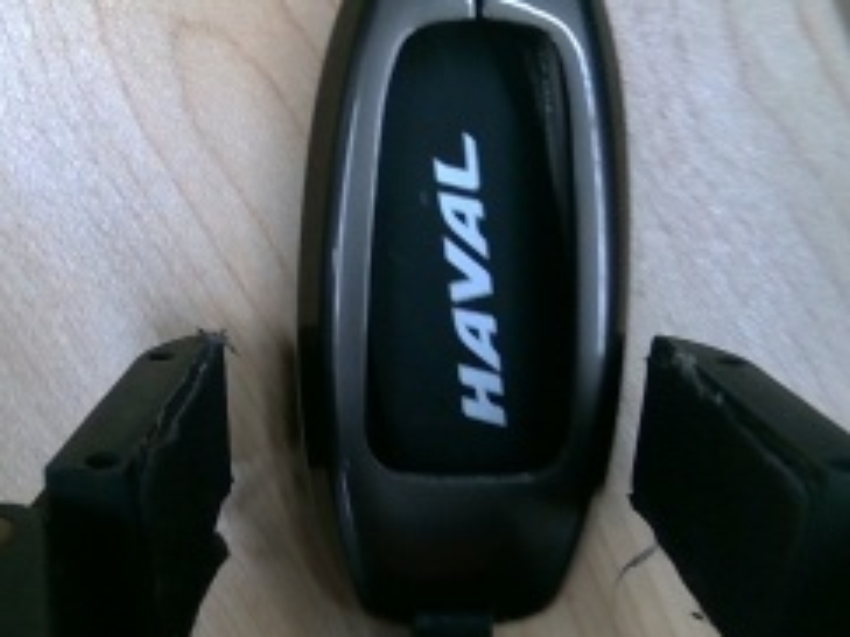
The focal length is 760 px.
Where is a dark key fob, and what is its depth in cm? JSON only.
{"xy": [463, 232], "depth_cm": 9.5}
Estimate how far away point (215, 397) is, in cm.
8.9
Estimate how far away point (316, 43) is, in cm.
10.2
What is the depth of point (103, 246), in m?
0.107
